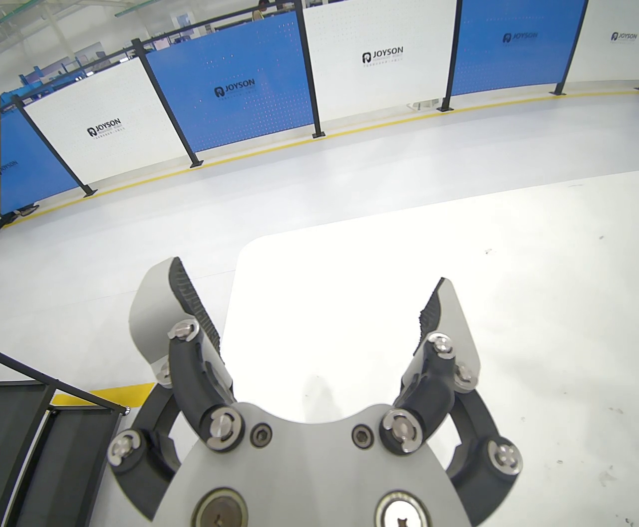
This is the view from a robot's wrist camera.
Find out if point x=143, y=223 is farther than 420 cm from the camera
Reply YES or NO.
NO

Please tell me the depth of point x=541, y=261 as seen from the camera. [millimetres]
Approx. 308 mm

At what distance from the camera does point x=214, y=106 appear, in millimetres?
Approx. 2212 mm

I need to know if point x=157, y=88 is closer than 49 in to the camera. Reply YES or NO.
NO

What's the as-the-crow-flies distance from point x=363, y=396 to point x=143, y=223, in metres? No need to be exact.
Approx. 2.29 m

